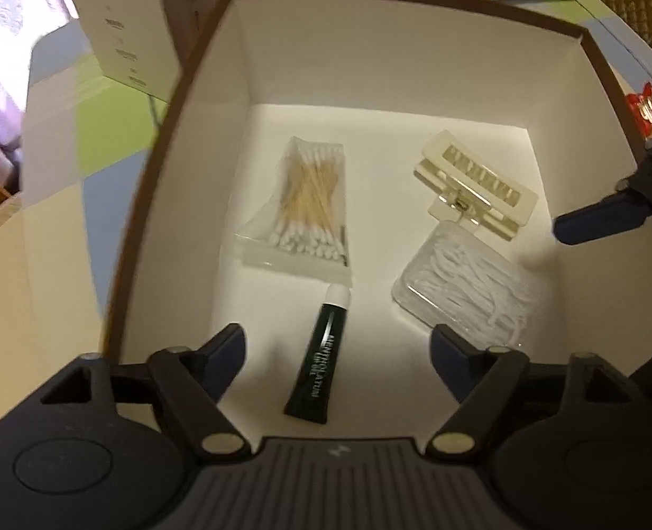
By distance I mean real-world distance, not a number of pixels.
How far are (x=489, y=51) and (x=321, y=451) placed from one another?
0.884 ft

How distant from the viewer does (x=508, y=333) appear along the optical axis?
215mm

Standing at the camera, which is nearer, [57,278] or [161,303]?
[161,303]

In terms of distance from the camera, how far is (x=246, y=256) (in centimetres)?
25.1

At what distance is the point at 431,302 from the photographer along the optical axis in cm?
22.1

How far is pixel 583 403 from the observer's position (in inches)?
2.59

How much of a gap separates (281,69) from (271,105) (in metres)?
0.040

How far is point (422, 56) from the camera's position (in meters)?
0.241

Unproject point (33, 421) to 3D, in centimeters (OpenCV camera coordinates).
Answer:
(-5.6, 3.1, 5.6)

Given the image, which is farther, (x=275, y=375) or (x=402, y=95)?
(x=402, y=95)

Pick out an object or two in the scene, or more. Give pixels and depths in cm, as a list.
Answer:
- tall white carton (136, 2): 19.8 cm
- dark green lip gel tube (318, 365): 22.1 cm
- brown-rimmed box (398, 0): 20.1 cm
- red packet (645, 107): 29.7 cm
- cream hair clip (473, 186): 24.5 cm

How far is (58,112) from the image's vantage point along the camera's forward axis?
0.297 m

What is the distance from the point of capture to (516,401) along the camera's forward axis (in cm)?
7.8

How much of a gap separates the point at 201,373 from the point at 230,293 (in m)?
0.141

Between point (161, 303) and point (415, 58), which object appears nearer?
point (161, 303)

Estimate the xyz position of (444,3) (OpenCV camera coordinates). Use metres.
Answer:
(0.074, -0.162, 0.199)

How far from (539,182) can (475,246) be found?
106 millimetres

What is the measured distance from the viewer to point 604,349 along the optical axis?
0.192m
